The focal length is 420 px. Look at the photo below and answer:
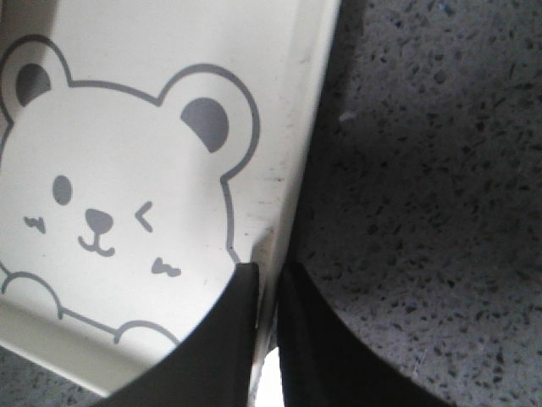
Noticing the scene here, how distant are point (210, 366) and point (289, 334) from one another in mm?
28

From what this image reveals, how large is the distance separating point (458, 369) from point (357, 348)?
5.4 centimetres

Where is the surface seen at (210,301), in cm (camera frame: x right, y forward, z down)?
(-1.9, 13.3, 3.6)

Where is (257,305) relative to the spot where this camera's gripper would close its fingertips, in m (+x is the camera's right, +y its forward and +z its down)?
(-0.003, -0.025, -0.003)

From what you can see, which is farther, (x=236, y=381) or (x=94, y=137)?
(x=94, y=137)

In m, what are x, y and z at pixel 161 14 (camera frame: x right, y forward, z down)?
(-0.033, 0.127, -0.053)

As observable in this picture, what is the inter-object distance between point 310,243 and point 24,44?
119 mm

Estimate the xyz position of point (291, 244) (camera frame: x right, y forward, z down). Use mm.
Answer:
(6, 124, 17)

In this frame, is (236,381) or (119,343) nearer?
(236,381)

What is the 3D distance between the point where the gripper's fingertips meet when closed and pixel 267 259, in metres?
0.010

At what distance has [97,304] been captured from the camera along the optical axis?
0.148m

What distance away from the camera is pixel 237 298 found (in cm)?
9.3

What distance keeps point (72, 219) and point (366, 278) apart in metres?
0.103

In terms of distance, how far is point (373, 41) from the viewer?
0.363ft

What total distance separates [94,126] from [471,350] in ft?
0.434

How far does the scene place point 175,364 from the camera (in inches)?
2.70

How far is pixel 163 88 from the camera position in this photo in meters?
0.130

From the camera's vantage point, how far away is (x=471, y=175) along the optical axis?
0.348 ft

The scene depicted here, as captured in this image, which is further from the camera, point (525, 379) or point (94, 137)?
point (94, 137)

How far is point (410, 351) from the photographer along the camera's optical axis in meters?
0.116

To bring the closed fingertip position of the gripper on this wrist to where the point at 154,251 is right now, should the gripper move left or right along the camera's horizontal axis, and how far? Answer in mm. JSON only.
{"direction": "left", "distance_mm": 39}

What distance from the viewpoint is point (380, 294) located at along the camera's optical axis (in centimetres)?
11.7

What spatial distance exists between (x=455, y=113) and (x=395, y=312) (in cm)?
5.6

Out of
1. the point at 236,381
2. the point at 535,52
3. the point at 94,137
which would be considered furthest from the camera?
the point at 94,137

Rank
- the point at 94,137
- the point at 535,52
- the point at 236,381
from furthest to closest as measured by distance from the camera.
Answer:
the point at 94,137 → the point at 535,52 → the point at 236,381

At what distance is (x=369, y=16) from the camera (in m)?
0.110

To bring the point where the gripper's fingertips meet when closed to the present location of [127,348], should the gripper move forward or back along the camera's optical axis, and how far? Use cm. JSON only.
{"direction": "forward", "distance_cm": 2.6}
